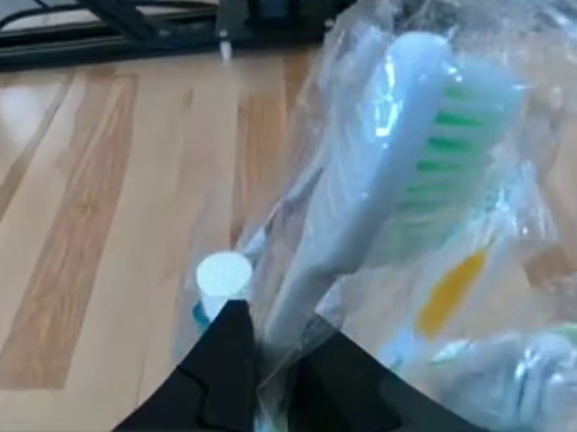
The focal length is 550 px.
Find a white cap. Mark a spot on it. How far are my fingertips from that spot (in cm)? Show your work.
Where the fingertips would meet: pixel (269, 323), depth ≈ 10.9 cm
White cap: pixel (224, 270), depth ≈ 21.3 cm
Ahead = object depth - fingertip depth = 21.3 - 10.9 = 10.4 cm
Right of the fingertips ≈ -0.7 cm
Down from the fingertips ≈ -0.3 cm
Distance = sqrt(ahead^2 + right^2 + down^2) = sqrt(10.4^2 + (-0.7)^2 + (-0.3)^2) = 10.4 cm
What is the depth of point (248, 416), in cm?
6.4
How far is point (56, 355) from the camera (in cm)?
30.9
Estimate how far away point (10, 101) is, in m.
0.546
